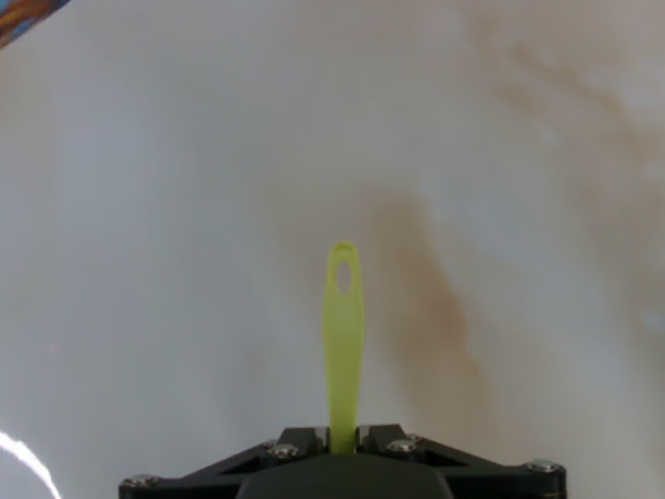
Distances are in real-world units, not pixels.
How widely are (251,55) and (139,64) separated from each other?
58mm

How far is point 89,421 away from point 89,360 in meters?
0.031

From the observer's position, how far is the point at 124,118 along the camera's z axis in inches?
13.87

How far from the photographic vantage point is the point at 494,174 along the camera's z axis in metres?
0.334

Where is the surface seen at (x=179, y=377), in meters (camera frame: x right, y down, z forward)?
(-0.078, 0.065, 0.346)

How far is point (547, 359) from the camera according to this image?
0.329 m

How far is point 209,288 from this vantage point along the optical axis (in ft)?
1.135

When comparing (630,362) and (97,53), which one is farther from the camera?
(97,53)

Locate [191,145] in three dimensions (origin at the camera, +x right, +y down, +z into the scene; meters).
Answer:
(-0.071, -0.052, 0.349)

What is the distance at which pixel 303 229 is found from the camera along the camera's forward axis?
342mm

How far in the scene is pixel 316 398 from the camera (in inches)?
13.42

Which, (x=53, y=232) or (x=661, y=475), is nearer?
(x=661, y=475)

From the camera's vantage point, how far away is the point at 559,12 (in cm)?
33.3

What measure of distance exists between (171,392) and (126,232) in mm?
85

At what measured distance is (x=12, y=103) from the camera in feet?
1.175

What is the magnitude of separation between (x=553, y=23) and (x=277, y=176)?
0.154m
